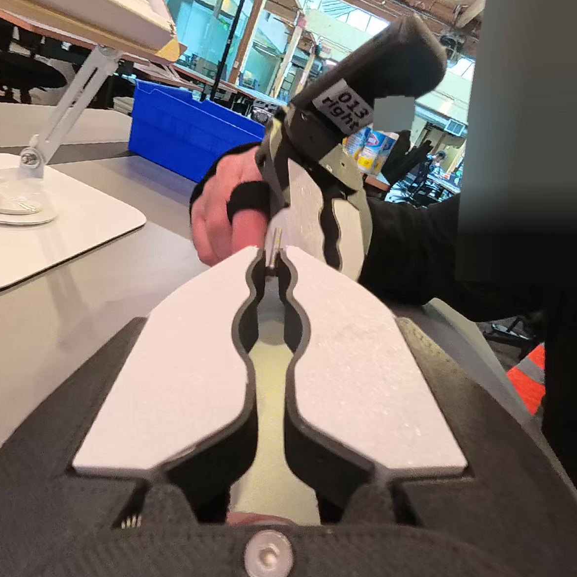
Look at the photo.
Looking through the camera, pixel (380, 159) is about 195 centimeters away.
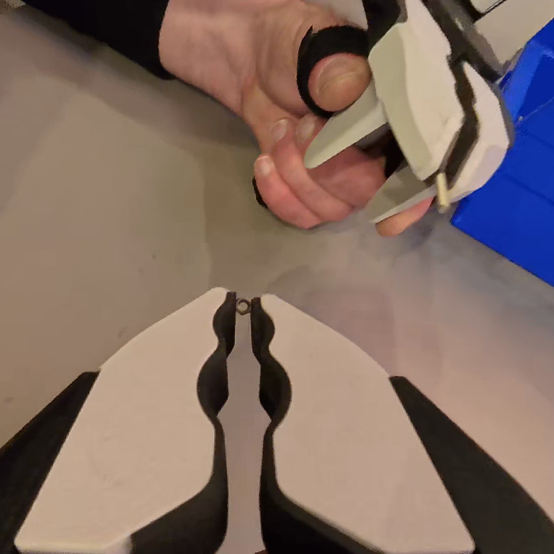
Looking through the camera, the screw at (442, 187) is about 15 centimeters away.
